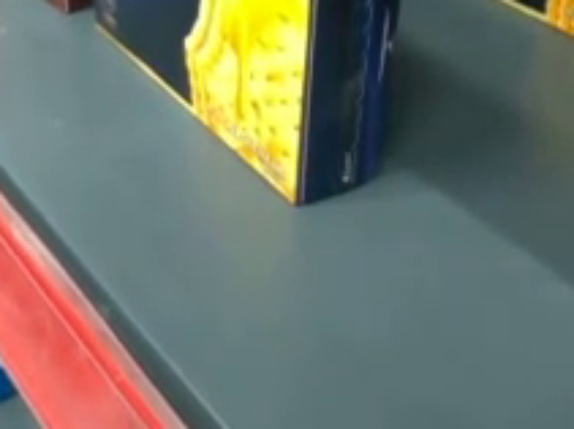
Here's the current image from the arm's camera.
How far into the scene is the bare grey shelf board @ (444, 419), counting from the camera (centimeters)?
27 cm

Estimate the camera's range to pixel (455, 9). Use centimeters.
47 cm

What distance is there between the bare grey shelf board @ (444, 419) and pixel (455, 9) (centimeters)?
26 cm

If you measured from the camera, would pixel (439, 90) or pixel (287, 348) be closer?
pixel (287, 348)

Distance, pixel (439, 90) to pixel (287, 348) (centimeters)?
17 cm

